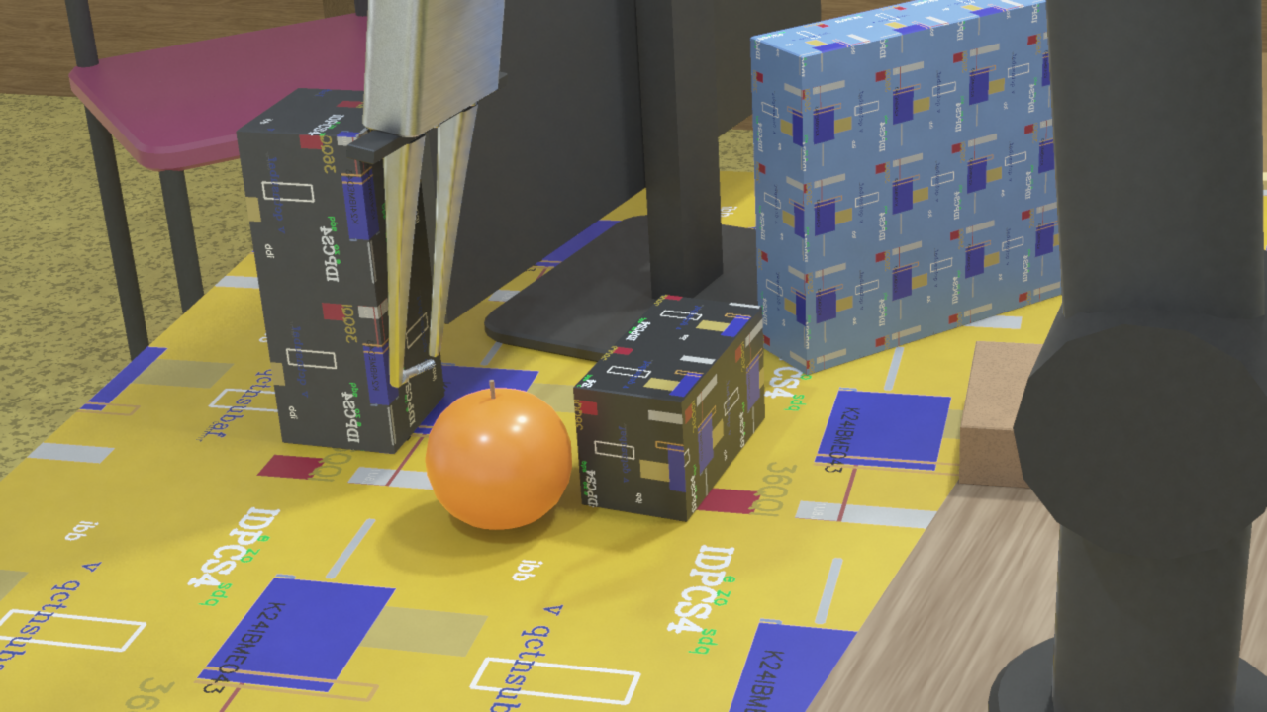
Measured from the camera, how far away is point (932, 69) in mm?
1141

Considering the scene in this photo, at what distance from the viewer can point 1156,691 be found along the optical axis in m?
0.75

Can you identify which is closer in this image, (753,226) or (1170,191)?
(1170,191)

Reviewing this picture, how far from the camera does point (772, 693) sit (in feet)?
2.89

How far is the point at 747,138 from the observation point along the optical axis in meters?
3.47

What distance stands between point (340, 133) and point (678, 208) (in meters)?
0.27

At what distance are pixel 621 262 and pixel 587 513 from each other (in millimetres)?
326

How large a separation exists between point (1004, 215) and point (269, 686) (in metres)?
0.56

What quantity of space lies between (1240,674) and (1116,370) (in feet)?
0.67

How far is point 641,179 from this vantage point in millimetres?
1233

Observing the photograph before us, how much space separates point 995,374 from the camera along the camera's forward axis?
3.555 ft

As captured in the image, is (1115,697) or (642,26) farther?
(642,26)

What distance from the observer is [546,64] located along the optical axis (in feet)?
3.63

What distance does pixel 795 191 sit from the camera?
113.2cm

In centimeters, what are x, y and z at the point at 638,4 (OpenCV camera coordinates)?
(0.3, -21.6, 118.4)

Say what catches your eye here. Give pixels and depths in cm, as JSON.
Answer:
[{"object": "monitor", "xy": [593, 149], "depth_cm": 117.2}]

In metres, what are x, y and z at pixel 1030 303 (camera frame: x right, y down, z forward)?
(0.258, -0.034, 1.252)

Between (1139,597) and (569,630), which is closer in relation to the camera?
(1139,597)
